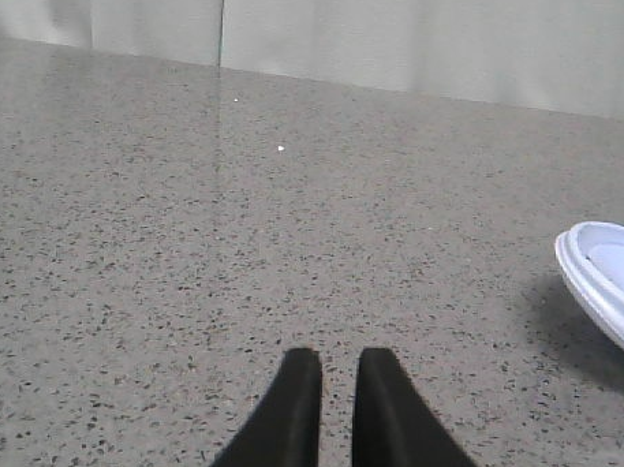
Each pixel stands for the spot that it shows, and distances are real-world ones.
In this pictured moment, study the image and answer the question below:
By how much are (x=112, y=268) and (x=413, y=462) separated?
9.61 inches

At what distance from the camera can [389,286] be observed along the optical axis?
0.31 metres

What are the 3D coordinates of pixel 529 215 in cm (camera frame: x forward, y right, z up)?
(39.5, 12.9, 1.1)

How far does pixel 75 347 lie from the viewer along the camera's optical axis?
252 mm

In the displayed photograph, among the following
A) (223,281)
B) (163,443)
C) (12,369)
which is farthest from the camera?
(223,281)

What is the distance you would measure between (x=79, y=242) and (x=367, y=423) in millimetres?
254

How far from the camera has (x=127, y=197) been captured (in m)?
0.37

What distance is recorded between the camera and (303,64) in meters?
0.61

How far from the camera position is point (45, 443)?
0.692 ft

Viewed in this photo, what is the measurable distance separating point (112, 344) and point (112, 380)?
0.064 feet

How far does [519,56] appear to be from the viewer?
1.943 feet

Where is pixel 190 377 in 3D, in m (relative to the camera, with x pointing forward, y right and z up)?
(0.242, -0.042, -0.050)

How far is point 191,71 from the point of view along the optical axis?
60.1cm

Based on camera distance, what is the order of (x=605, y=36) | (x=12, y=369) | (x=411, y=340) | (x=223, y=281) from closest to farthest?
1. (x=12, y=369)
2. (x=411, y=340)
3. (x=223, y=281)
4. (x=605, y=36)

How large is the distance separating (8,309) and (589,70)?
0.52 meters

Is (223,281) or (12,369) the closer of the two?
(12,369)

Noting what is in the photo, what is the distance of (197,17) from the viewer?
601 millimetres

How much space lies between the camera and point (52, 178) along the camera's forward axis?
0.38 meters

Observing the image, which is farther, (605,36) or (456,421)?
(605,36)

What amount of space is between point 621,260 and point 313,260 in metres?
0.14

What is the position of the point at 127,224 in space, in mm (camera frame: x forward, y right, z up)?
(340, -91, 5)

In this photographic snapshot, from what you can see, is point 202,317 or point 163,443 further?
point 202,317

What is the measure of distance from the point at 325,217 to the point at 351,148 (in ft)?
0.38
